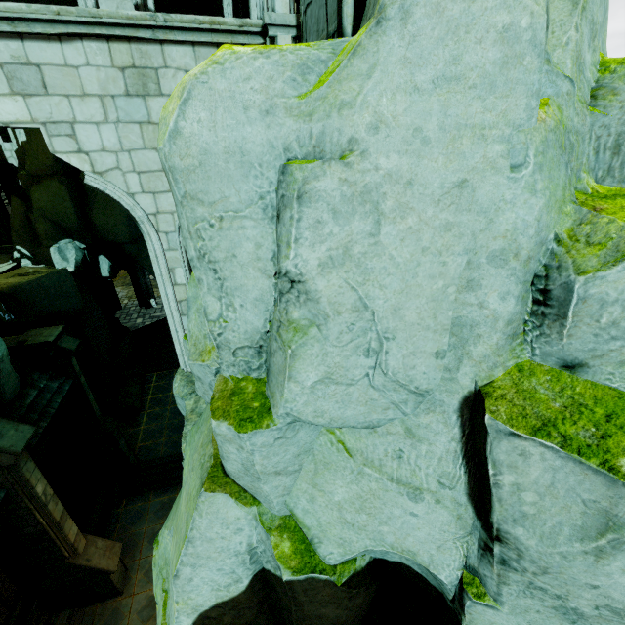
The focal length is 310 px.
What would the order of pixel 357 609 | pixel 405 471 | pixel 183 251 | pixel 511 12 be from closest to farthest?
pixel 511 12 → pixel 405 471 → pixel 357 609 → pixel 183 251

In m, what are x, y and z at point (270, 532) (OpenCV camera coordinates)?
(-0.47, 2.46, 3.48)

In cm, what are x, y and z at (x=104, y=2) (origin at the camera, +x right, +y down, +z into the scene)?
(-351, -525, 529)

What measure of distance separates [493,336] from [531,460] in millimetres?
851

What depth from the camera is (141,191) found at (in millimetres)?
6414

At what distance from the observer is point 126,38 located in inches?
210

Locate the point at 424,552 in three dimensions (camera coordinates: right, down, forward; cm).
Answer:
(107, 229, 298)

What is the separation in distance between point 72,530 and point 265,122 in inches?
557

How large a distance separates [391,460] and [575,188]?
9.03 ft

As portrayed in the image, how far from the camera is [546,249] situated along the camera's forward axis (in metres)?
2.24

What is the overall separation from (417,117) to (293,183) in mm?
897

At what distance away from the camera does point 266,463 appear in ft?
10.0

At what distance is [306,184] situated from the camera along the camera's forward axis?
2139 millimetres

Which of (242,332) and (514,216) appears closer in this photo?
(514,216)

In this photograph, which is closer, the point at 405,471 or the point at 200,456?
the point at 405,471

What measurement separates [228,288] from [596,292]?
271cm

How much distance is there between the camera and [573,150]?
7.75ft

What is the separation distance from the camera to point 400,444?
114 inches

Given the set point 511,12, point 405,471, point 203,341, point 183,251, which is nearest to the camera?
point 511,12

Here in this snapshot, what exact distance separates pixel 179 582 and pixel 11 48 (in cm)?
828

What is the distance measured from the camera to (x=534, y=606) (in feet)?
8.17

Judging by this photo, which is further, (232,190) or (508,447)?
(232,190)

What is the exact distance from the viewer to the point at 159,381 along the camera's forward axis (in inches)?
860
